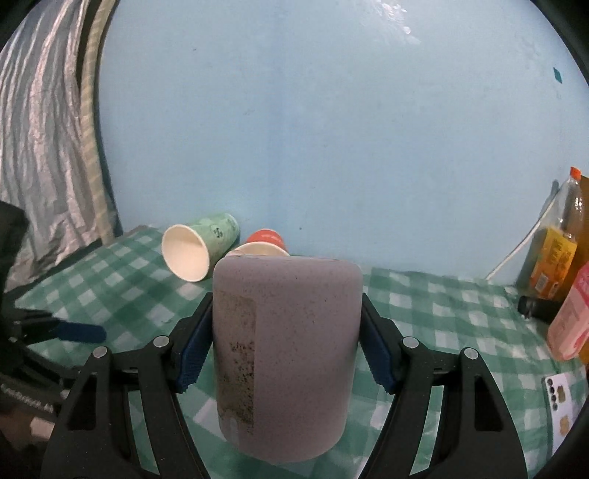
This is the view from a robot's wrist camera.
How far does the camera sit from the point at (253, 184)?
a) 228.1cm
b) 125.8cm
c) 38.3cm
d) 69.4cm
c)
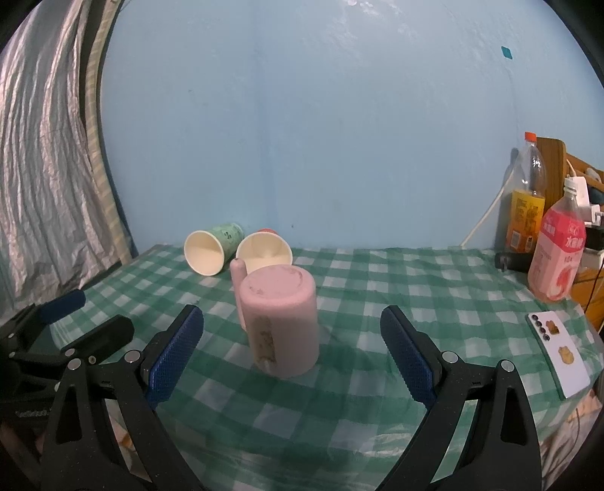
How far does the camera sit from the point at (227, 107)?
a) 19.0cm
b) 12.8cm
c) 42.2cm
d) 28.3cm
c)
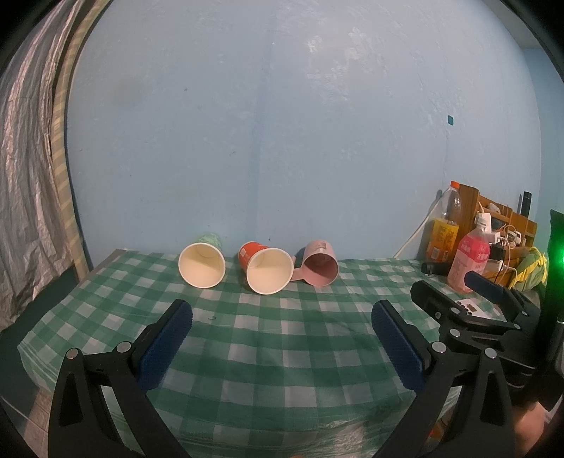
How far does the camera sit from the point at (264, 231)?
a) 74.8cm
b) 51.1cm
b)
